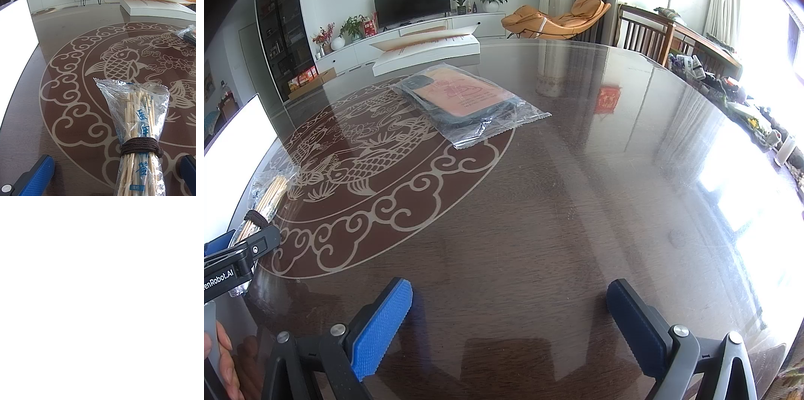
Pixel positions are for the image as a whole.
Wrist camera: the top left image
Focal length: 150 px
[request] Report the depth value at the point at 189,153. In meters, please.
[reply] ~0.105 m
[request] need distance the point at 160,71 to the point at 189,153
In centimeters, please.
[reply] ~10.9 cm
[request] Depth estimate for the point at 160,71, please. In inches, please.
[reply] ~7.0 in
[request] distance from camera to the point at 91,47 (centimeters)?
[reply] ~22.8 cm
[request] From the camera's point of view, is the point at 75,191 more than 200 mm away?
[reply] no
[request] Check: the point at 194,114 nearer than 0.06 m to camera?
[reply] no
